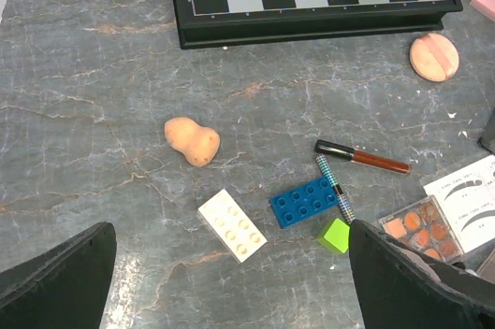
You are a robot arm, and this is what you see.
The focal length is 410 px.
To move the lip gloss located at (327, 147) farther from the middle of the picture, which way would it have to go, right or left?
right
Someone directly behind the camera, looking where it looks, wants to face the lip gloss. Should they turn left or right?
right
